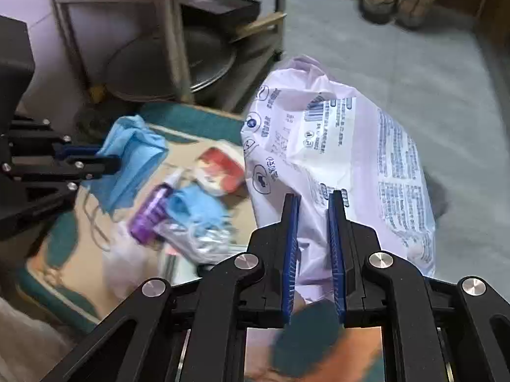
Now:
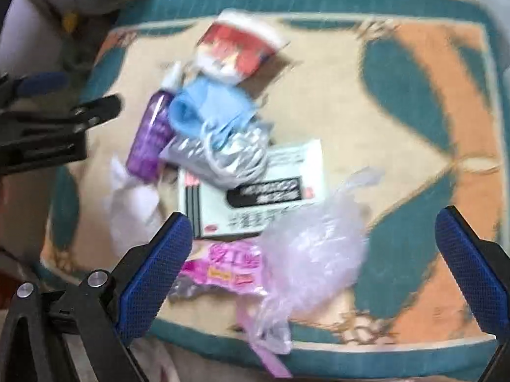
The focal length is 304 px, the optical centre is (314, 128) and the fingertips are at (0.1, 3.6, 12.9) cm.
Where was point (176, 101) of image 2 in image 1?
[174, 196]
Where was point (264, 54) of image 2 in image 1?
[242, 181]
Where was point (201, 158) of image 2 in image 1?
[183, 238]
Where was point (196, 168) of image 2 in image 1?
[178, 244]
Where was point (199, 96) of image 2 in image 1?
[191, 197]
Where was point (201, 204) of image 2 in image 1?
[177, 269]
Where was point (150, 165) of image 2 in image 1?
[145, 232]
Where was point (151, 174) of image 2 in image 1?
[144, 239]
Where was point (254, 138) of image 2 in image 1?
[223, 235]
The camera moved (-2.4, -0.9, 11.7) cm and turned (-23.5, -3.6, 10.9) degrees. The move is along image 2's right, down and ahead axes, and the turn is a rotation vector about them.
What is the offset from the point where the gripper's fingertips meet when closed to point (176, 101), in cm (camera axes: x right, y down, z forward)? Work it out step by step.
Match in image 1: (174, 196)
Lens distortion: too large to triangulate
Depth by eye ≈ 25.5 cm
Right of the camera ≈ -12.5 cm
Down from the camera ≈ -2.5 cm
From the fingertips = (right, down, depth) - fingertips = (-12.5, -2.5, 25.5) - (0.1, 3.6, 12.9) = (-12.6, -6.1, 12.6) cm
Would the fingertips close on that exact spot? no
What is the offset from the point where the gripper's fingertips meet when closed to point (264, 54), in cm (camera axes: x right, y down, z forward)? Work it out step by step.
Match in image 1: (242, 181)
Lens distortion: too large to triangulate
Depth by eye ≈ 27.3 cm
Right of the camera ≈ -4.7 cm
Down from the camera ≈ -6.9 cm
From the fingertips = (right, down, depth) - fingertips = (-4.7, -6.9, 27.3) - (0.1, 3.6, 12.9) = (-4.8, -10.5, 14.4) cm
Would the fingertips close on that exact spot? no
